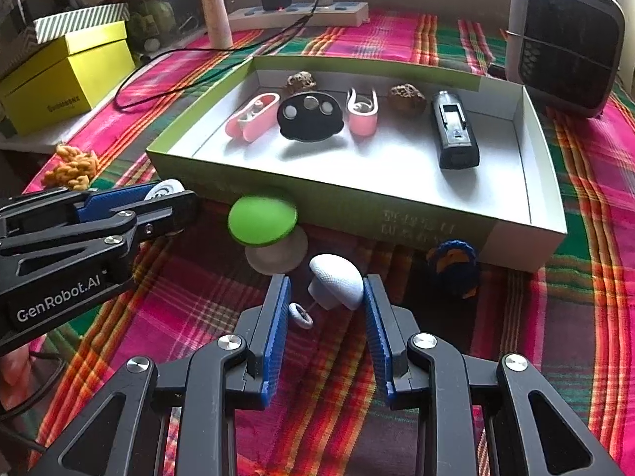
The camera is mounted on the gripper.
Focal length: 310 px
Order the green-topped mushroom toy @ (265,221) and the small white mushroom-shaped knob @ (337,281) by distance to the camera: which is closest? the small white mushroom-shaped knob
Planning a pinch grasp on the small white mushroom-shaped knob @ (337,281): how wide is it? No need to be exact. approximately 2 centimeters
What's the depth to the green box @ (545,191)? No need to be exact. approximately 14 centimeters
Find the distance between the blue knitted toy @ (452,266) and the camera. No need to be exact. approximately 12 centimeters
